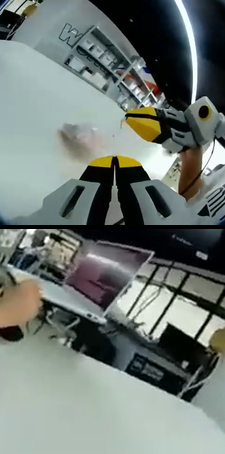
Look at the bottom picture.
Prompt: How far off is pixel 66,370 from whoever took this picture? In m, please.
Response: It's about 0.557 metres away.

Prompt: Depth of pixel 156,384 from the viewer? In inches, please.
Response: Estimated at 104.5 inches.

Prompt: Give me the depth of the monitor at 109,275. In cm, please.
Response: Looks like 73.9 centimetres.

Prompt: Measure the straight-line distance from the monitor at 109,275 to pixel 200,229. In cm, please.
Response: Estimated: 31.6 centimetres.

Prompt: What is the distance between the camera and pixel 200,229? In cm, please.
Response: Roughly 58.2 centimetres.

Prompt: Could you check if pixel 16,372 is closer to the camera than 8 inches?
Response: nope

